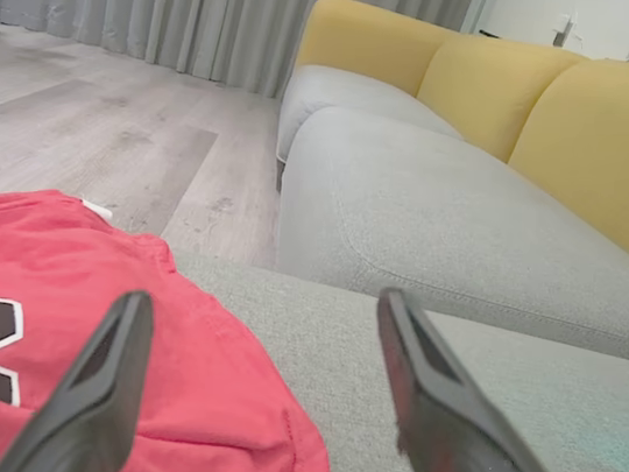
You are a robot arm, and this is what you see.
From where the camera is, is the surface at (627, 349) the more distant one compared to the surface at (607, 391)? True or false?
true
depth check: the surface at (573, 170) vs the surface at (313, 424), which is farther
Answer in a sentence.
The surface at (573, 170) is more distant.
How much distance separates the camera from the surface at (352, 157)? Round it. Tell me briefly.
41 in, roughly.
Depth reading at the surface at (565, 42)? Round it. Tell me briefly.
Close to 88 in.
How far is the surface at (165, 43) from me, looking through this camera? Round it. Tell me briefly.
137 in from the camera.
The surface at (573, 170) to the surface at (627, 349), how far? Round it. Tell me briefly.
About 30 in.
Distance from the surface at (165, 43) to the surface at (313, 424)? Round it. Tell me briefly.
Just about 141 in.
